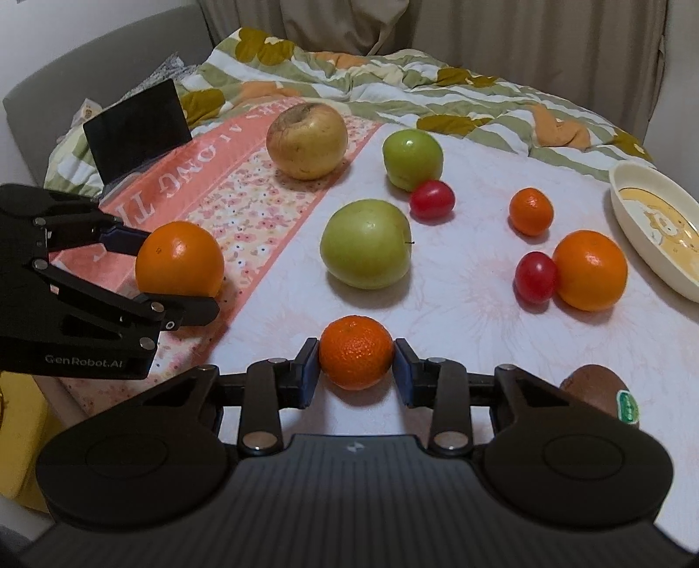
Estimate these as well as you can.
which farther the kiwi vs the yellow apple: the yellow apple
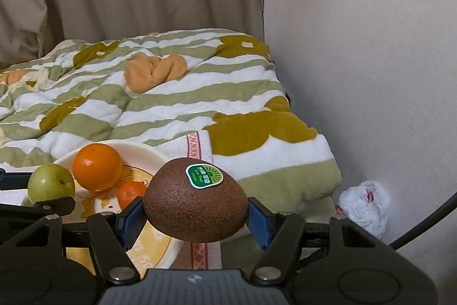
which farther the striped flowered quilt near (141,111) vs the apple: the striped flowered quilt
